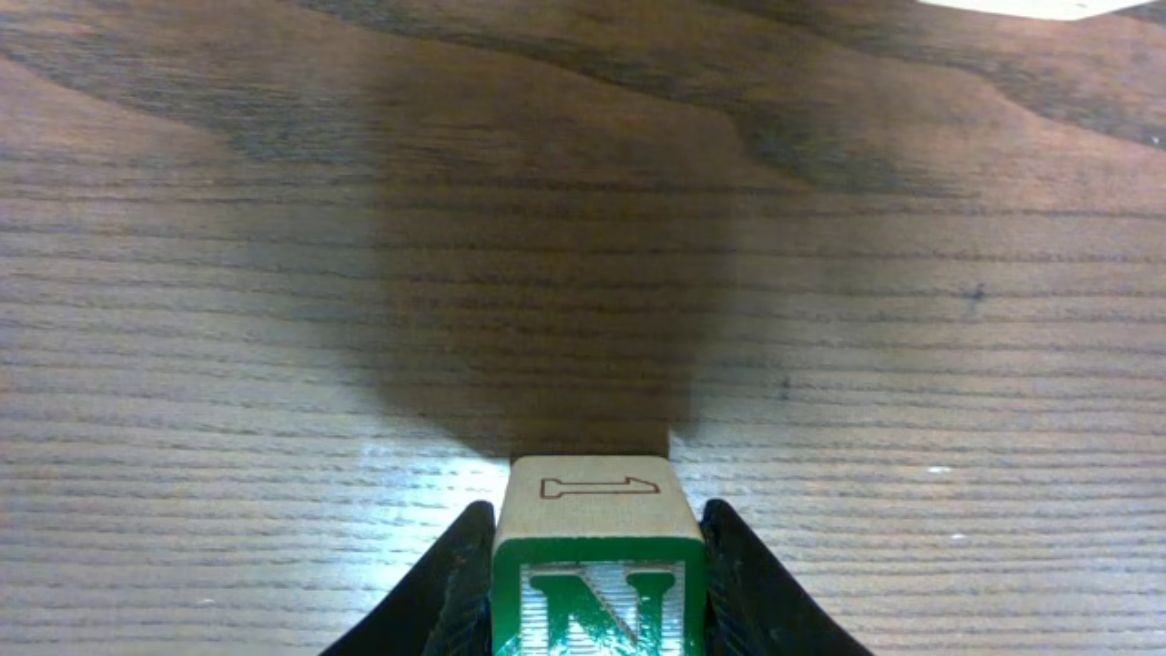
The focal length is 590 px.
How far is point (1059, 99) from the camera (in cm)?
9.7
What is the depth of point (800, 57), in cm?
9.2
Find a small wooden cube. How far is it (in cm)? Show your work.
Location: (596, 593)
Opposite edges: (494, 555), (704, 555)
Size in the image = 704 - 494 = 210 px
Real size: about 2.7 cm
Depth = focal length * real size / size in the image = 590 * 2.7 / 210 = 7.6 cm
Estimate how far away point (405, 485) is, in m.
0.109
